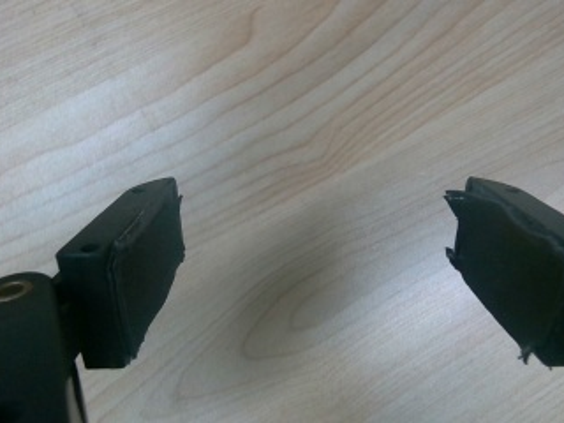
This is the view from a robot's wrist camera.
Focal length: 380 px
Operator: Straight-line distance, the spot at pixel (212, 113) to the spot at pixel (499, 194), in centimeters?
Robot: 12.0
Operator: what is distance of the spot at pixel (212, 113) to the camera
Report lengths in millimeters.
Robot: 168
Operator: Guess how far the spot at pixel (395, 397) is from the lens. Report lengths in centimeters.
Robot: 15.2
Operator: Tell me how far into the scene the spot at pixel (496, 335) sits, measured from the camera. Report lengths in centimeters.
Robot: 15.6
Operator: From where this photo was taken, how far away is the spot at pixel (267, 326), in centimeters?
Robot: 15.5
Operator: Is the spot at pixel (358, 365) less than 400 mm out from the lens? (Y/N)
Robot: Y.
